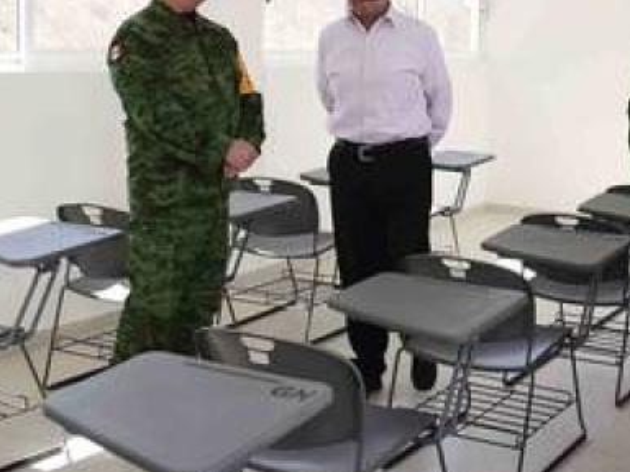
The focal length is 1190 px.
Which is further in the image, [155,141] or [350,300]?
[155,141]

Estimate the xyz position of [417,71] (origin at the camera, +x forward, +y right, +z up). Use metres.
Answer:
(4.43, 0.38, 0.62)

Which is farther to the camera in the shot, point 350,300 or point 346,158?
point 346,158

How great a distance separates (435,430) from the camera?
315 cm

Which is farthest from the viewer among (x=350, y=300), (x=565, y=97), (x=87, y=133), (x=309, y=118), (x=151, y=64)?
(x=565, y=97)

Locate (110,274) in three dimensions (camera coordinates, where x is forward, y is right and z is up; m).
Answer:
(4.68, -0.78, -0.14)

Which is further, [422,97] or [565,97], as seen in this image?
[565,97]

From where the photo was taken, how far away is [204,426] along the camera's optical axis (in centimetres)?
204

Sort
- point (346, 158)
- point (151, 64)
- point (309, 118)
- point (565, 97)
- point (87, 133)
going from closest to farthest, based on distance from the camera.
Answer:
point (151, 64)
point (346, 158)
point (87, 133)
point (309, 118)
point (565, 97)

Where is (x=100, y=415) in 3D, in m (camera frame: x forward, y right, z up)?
(2.10, -0.36, -0.30)

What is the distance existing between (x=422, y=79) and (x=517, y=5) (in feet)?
16.7

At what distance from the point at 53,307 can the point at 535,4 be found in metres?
5.19

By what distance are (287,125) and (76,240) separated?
2.97 metres

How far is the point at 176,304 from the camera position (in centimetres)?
384

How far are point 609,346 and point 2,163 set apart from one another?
2.80 metres

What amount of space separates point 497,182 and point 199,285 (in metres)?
5.99

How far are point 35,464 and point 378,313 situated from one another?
1530 millimetres

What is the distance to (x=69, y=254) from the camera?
412 centimetres

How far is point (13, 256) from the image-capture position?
397 centimetres

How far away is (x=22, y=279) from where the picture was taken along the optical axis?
5.25 meters

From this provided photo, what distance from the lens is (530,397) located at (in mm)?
3835

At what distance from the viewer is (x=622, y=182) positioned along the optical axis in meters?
8.92

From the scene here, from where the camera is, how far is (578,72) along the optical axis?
29.7 feet
